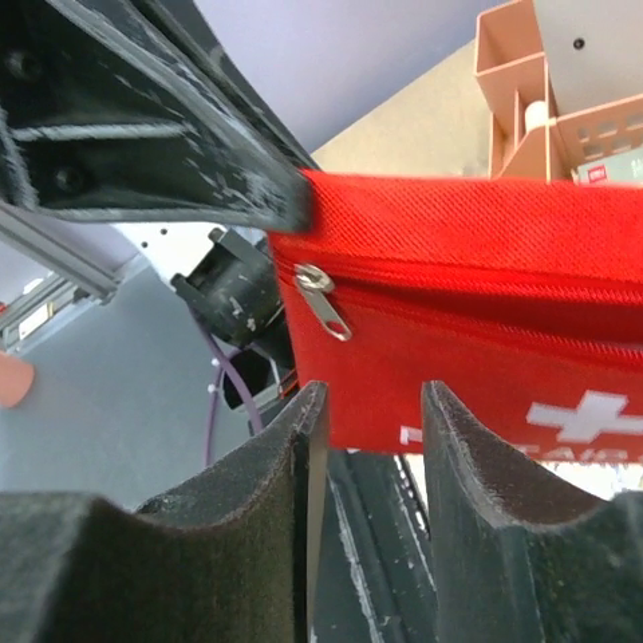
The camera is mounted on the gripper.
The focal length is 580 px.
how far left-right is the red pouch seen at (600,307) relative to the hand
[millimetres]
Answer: right by 56
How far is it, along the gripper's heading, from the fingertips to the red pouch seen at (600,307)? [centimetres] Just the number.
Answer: 1.3
